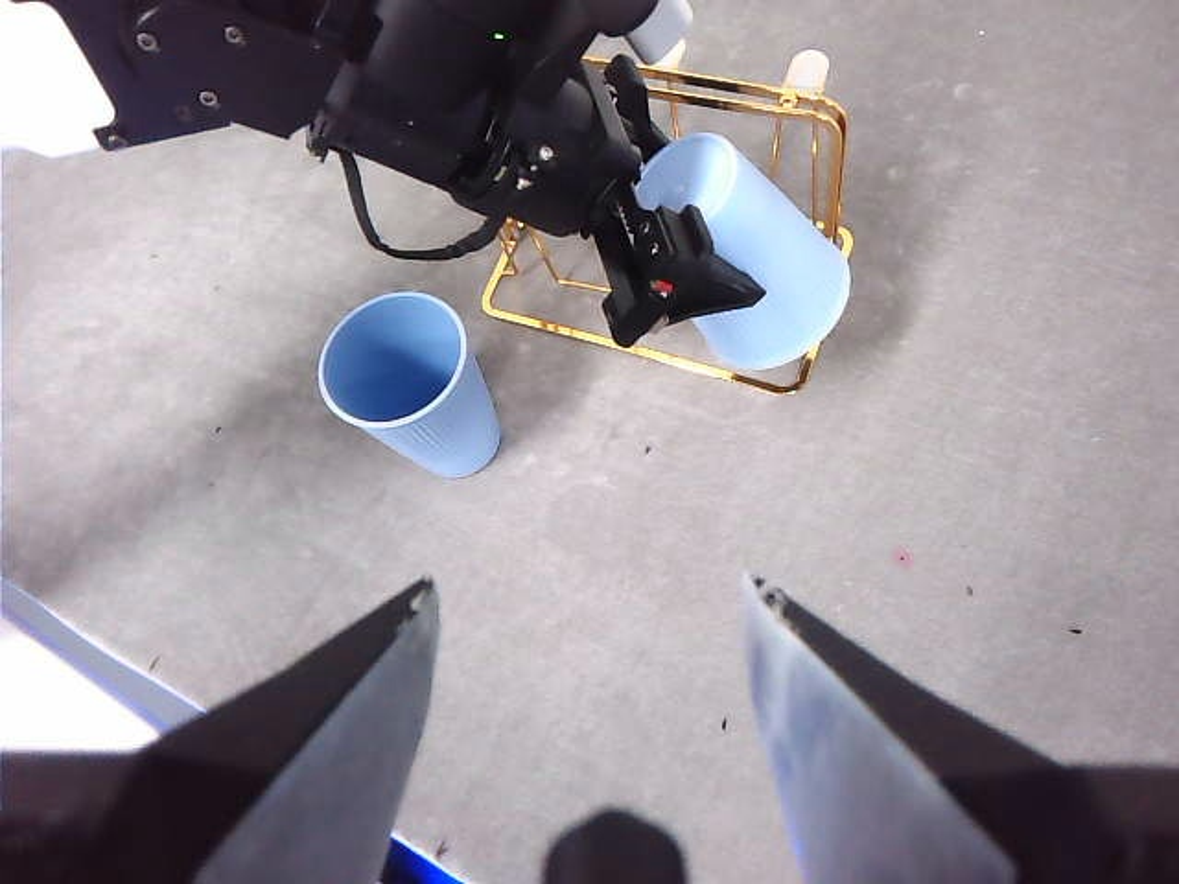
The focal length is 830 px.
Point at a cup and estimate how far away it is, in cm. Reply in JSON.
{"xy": [398, 369], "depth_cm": 50.3}
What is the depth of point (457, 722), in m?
0.465
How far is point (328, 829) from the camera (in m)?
0.089
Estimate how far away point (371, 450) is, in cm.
54.7
